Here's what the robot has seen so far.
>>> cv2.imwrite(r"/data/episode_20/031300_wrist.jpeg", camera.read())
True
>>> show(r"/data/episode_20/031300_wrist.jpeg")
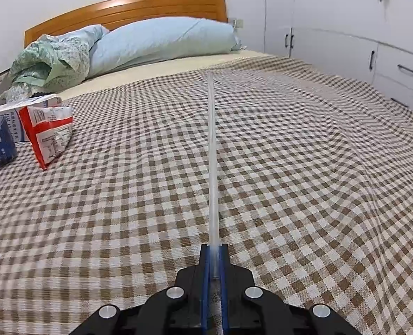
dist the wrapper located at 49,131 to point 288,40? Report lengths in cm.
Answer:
187.8 centimeters
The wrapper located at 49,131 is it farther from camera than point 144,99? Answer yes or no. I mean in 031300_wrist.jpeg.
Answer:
No
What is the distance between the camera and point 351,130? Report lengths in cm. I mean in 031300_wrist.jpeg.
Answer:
26.2 centimeters
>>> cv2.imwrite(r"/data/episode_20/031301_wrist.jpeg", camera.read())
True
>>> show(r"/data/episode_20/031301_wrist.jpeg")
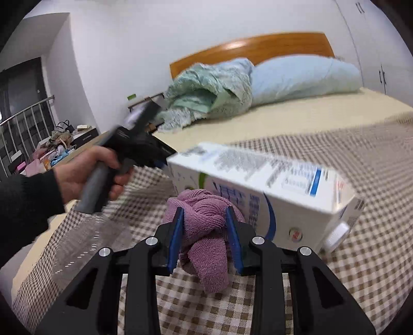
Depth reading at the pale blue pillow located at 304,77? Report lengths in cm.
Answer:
65.3 centimeters
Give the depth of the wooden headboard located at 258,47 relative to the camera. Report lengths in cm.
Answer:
109.1 centimeters
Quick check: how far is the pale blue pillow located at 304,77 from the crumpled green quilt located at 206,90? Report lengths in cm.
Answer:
58.0 centimeters
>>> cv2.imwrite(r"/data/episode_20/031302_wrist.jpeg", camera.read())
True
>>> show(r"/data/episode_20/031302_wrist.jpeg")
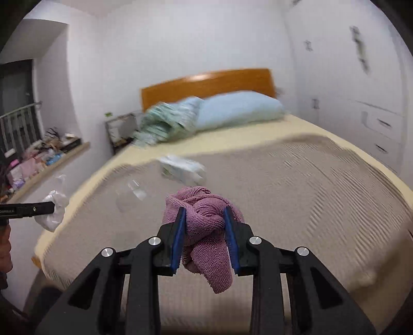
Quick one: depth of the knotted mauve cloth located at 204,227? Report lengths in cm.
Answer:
11.0 centimeters
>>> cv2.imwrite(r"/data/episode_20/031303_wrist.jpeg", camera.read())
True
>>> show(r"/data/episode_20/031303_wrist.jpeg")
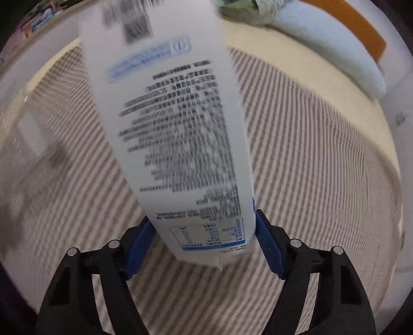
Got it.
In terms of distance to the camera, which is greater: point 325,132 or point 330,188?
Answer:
Point 325,132
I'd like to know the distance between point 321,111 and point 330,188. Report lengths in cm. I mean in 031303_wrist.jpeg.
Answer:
18.1 centimeters
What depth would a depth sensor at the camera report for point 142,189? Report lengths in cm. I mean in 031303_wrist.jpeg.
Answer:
9.3 centimeters
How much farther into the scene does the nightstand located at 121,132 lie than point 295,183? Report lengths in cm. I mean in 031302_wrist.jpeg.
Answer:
136.1 centimeters
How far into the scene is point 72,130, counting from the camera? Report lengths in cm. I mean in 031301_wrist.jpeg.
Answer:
112.0 centimeters
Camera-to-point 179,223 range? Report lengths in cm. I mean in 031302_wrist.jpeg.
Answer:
9.7 centimeters
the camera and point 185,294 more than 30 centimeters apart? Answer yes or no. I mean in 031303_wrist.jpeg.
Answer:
No
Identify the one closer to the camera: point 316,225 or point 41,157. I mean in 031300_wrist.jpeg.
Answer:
Point 316,225
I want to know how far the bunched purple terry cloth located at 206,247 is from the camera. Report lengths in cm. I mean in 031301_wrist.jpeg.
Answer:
11.0 centimeters
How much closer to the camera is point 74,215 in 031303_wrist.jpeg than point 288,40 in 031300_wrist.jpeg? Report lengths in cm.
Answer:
137.7 centimeters
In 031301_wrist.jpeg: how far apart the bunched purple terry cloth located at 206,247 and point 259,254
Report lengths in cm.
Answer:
5.1 centimeters
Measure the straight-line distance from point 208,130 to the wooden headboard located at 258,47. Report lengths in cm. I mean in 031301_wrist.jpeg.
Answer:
119.5 centimeters
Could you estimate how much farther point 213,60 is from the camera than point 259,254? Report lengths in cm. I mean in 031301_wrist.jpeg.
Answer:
120.8 centimeters
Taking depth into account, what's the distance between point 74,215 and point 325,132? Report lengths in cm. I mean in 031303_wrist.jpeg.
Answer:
42.6 centimeters
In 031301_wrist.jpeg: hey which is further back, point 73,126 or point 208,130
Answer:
Point 73,126
